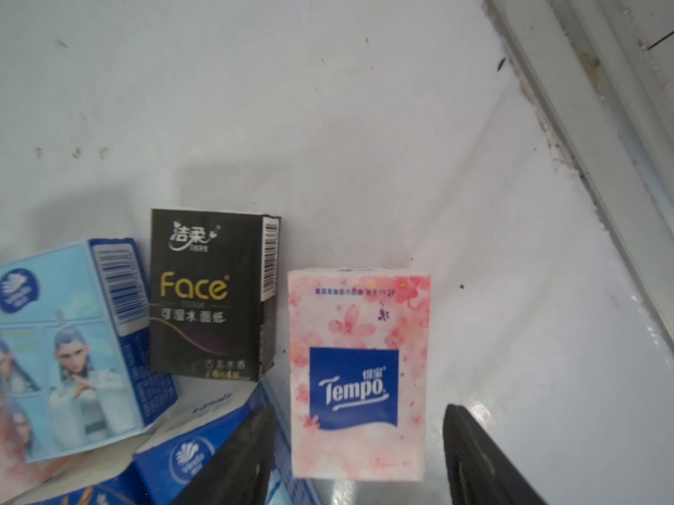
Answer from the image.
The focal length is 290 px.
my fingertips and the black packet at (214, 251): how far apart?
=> approx 7.7 cm
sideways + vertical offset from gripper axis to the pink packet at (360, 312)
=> Slide 0.1 cm to the left and 2.8 cm up.
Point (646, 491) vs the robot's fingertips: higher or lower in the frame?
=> In the frame, point (646, 491) appears lower than the robot's fingertips.
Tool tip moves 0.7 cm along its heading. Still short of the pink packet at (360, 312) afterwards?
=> Yes.
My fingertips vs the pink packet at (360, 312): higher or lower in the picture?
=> The fingertips are lower in the picture.
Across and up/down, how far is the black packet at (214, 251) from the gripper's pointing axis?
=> The sideways and vertical offset from the gripper's axis to the black packet at (214, 251) is 5.5 cm to the left and 4.2 cm up.
